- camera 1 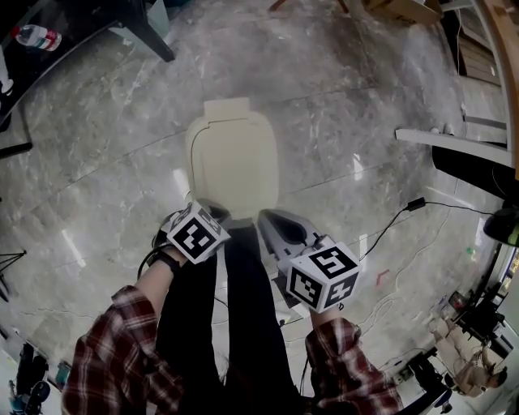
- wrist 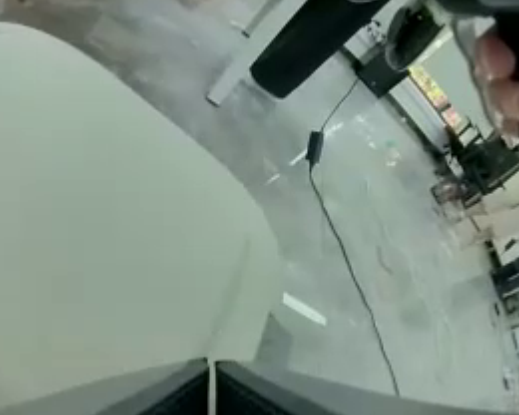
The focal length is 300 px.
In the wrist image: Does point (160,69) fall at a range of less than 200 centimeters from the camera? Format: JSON {"answer": true}
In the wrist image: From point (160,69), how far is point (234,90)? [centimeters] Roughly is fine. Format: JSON {"answer_cm": 33}
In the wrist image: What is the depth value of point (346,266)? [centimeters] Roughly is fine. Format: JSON {"answer_cm": 106}
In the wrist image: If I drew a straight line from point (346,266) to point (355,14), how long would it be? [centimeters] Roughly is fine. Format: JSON {"answer_cm": 91}
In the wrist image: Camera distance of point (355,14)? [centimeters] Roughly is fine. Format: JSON {"answer_cm": 100}
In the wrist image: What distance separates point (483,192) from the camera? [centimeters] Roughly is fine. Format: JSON {"answer_cm": 322}
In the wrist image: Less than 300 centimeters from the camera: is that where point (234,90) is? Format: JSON {"answer": true}
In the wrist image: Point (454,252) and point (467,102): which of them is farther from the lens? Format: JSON {"answer": "point (467,102)"}
